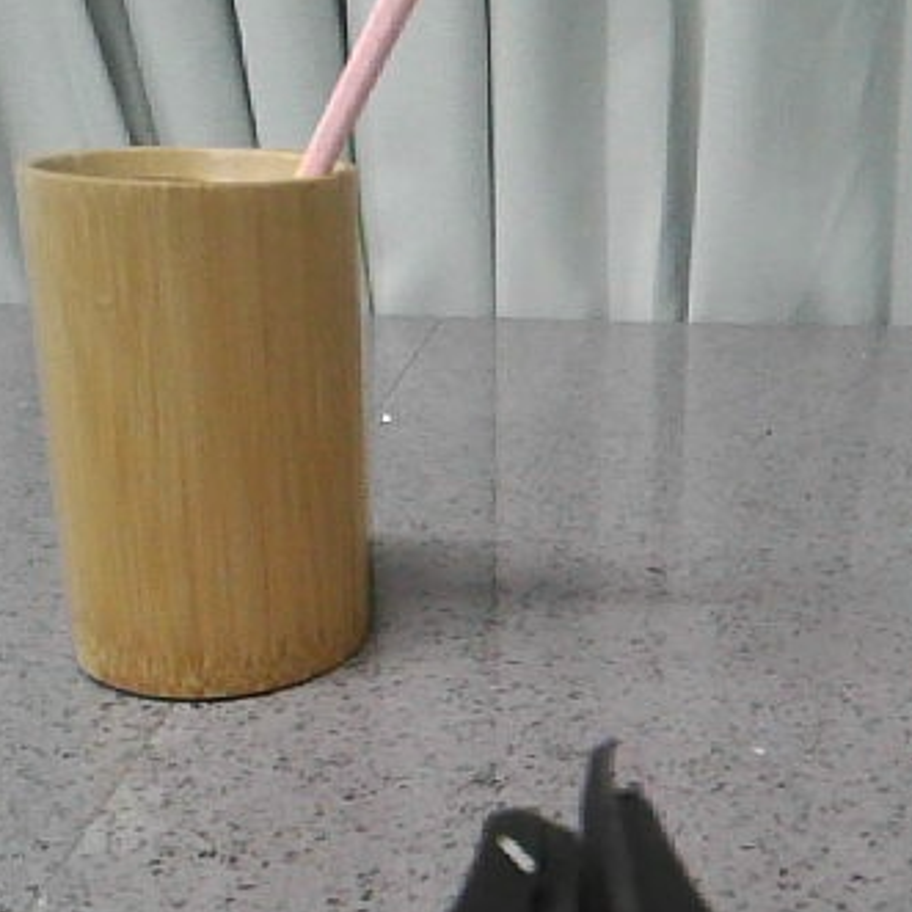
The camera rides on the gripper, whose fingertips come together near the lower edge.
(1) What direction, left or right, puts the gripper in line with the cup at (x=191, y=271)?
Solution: Left.
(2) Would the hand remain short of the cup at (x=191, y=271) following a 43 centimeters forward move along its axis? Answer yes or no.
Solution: No.
